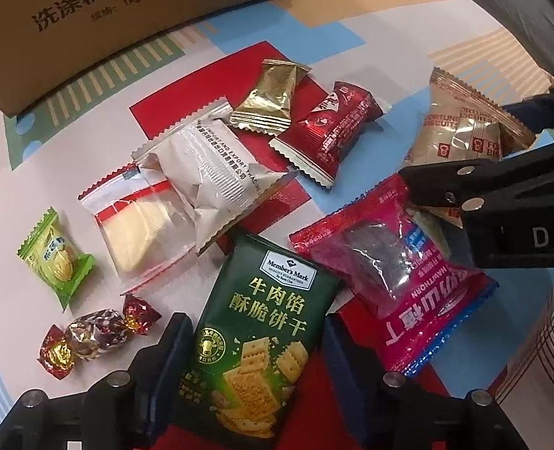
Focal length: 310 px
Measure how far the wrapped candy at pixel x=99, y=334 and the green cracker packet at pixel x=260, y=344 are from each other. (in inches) about 2.5in
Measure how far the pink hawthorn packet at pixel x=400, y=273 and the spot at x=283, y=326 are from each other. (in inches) about 1.8in
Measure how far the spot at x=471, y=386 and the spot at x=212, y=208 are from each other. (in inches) about 5.8in
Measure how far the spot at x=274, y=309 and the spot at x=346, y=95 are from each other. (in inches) about 4.1in
